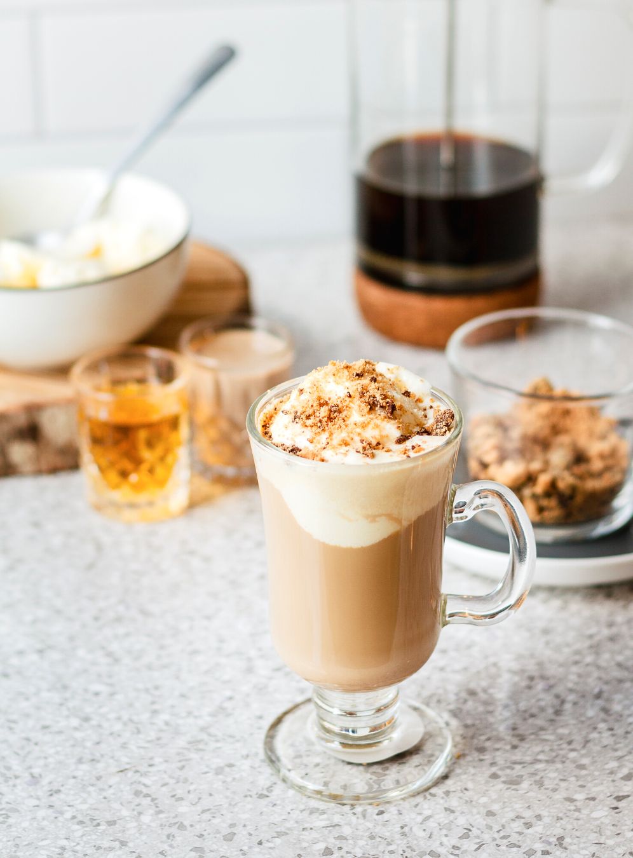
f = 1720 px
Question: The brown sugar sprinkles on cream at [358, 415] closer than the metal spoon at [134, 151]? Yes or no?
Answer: yes

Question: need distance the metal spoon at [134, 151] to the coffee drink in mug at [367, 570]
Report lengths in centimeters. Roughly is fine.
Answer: My estimate is 37 cm.

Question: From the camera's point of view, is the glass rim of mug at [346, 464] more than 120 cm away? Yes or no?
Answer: no

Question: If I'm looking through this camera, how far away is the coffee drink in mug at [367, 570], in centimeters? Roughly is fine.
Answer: 59 cm.

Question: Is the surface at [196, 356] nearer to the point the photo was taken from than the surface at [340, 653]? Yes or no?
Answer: no

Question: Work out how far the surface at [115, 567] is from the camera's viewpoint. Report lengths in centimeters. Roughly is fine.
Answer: 75 cm from the camera.

